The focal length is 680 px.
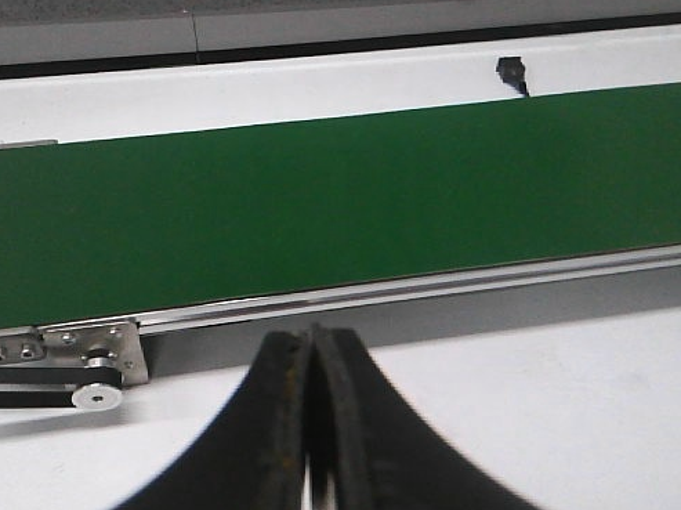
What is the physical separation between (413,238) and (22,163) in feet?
0.86

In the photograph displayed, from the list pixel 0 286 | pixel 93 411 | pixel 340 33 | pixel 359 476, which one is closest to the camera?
pixel 359 476

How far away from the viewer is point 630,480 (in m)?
0.40

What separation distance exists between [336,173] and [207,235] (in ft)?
0.32

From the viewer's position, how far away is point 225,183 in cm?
43.7

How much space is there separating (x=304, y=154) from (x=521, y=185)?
5.67 inches

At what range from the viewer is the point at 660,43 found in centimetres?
68.1

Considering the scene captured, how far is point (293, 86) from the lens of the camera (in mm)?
616

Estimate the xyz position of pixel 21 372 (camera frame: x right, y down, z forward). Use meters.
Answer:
(-0.170, 0.062, 0.359)

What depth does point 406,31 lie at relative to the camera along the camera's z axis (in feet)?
2.14

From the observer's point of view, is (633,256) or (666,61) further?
(666,61)

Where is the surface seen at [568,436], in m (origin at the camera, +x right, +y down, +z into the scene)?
(0.133, 0.105, 0.412)

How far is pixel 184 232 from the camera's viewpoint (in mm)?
409

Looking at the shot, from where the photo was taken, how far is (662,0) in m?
0.68

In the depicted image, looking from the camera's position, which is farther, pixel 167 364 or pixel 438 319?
pixel 438 319

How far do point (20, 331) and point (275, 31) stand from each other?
38.1 cm

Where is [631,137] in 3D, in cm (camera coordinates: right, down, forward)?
(20.1, -8.2, 47.8)

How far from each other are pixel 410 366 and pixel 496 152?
0.16 meters

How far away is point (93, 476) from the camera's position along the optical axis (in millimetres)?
383

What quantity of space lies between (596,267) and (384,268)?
12.9 centimetres

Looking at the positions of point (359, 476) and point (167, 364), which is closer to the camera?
point (359, 476)

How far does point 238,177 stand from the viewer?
0.44m

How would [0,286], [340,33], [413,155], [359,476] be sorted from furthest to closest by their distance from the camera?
1. [340,33]
2. [413,155]
3. [0,286]
4. [359,476]
